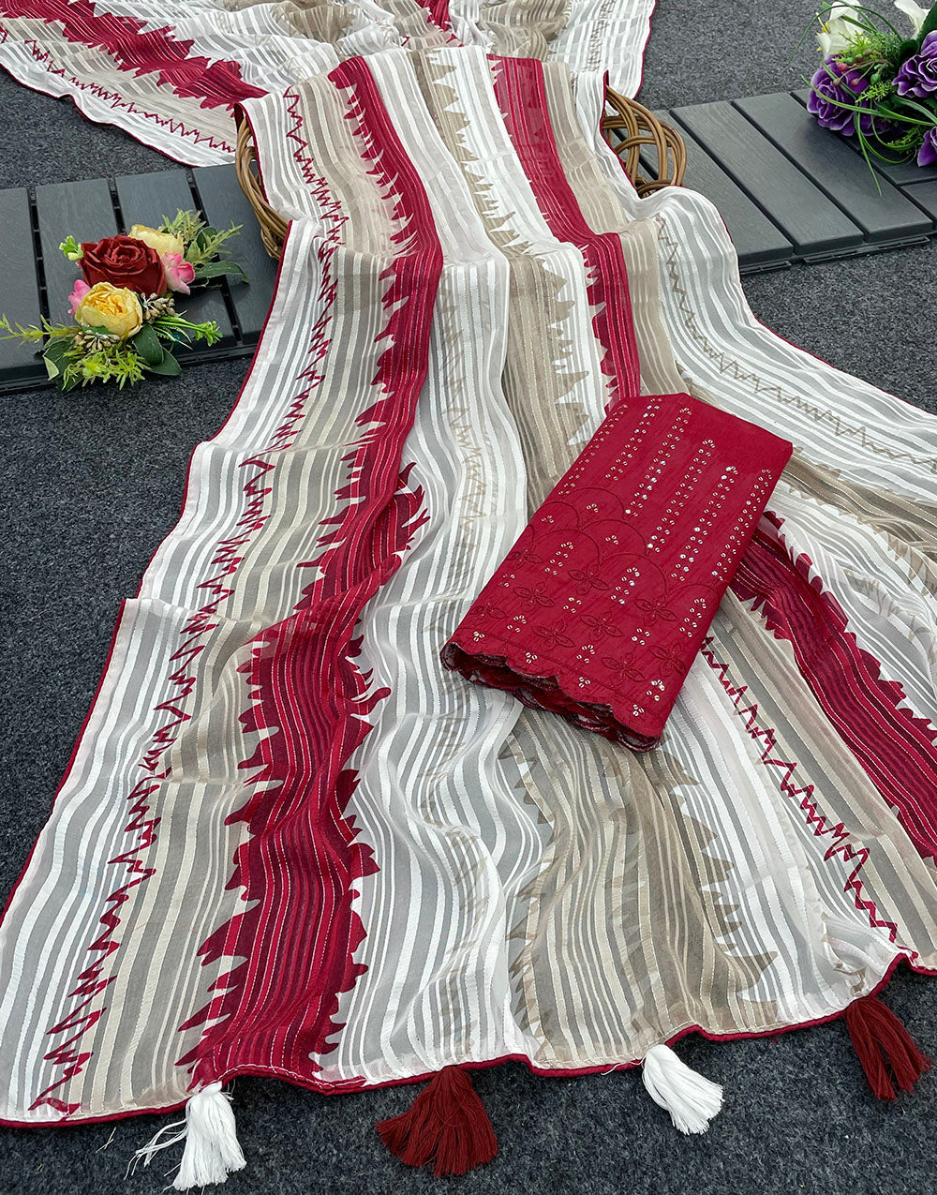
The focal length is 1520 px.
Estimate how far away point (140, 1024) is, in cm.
85.9
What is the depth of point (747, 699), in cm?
100.3
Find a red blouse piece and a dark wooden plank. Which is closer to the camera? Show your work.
Red blouse piece: at (624, 566), depth: about 101.9 cm
Dark wooden plank: at (771, 179), depth: about 151.1 cm
Compare the depths: 101.9 < 151.1
Closer: red blouse piece
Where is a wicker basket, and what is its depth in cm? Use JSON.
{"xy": [615, 125], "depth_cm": 147.2}
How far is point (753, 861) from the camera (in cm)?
92.1
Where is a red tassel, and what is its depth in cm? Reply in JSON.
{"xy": [442, 1127], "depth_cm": 83.6}
